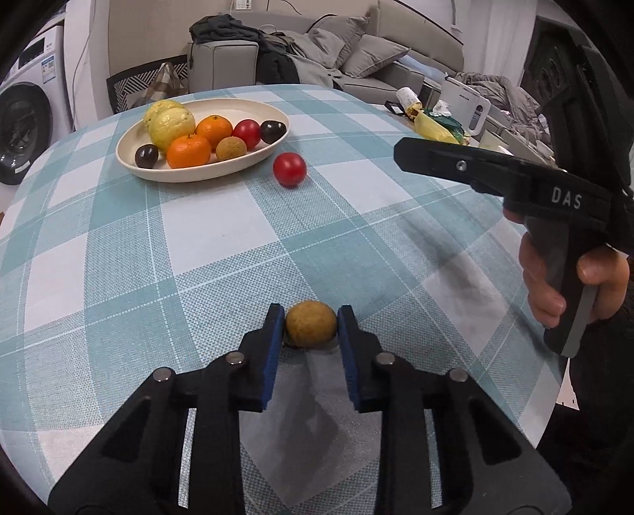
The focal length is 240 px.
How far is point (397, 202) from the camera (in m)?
0.225
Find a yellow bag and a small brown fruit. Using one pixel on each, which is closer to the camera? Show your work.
Yellow bag: at (426, 127), depth ~ 55.6 cm
Small brown fruit: at (311, 321), depth ~ 11.2 cm
Comparison: 11.2 < 55.6
Closer: small brown fruit
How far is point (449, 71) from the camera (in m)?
2.064
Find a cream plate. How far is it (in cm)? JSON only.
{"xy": [236, 109], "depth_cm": 28.6}
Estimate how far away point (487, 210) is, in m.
0.263
